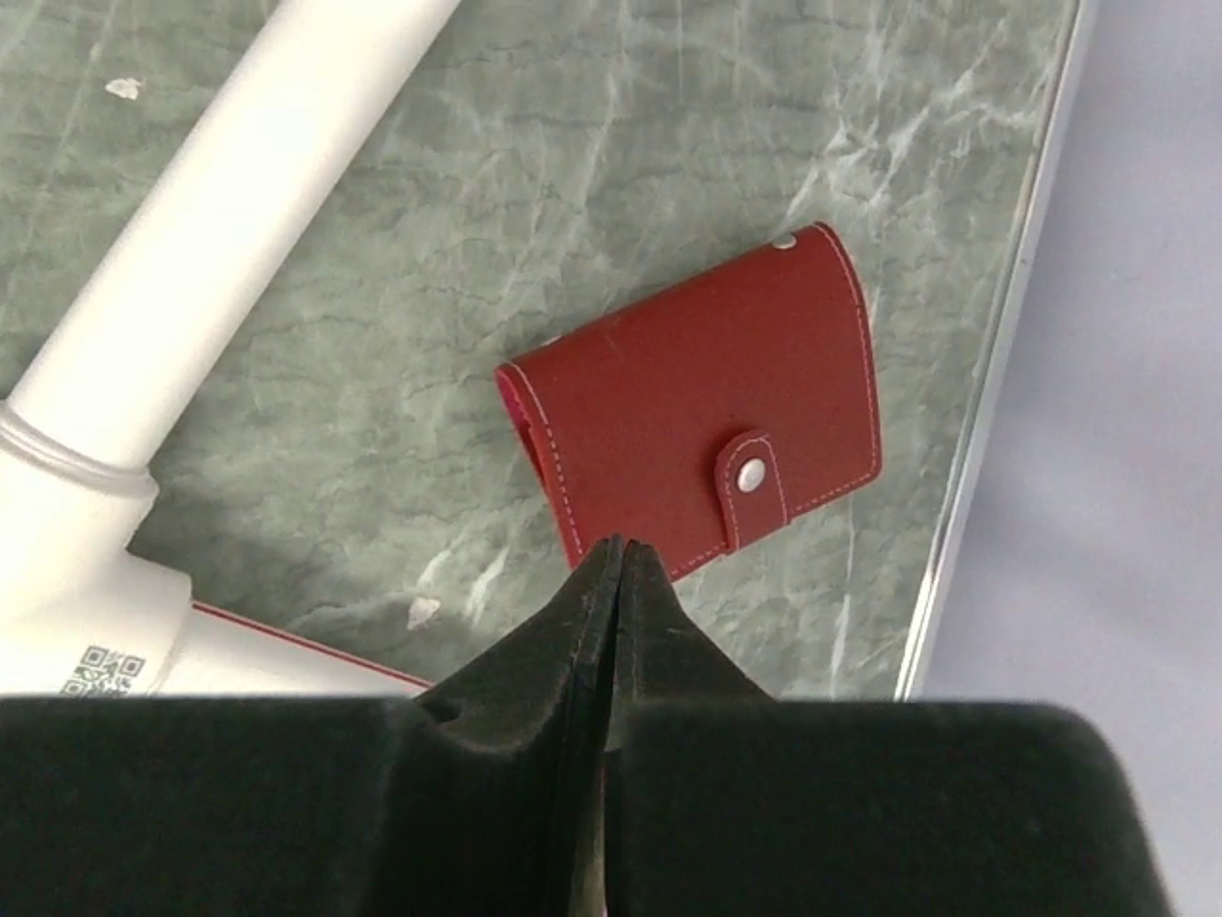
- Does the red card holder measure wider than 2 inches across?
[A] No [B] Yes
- [B]
